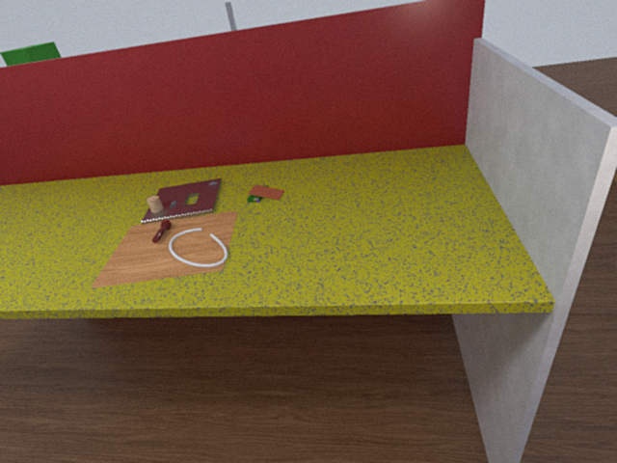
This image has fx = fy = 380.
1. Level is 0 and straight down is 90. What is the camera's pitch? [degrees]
33
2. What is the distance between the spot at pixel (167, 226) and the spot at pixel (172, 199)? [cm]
17
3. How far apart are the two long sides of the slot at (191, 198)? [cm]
4
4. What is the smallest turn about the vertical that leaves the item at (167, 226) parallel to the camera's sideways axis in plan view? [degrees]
85
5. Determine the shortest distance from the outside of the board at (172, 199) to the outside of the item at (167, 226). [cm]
4
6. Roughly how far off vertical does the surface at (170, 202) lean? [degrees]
86
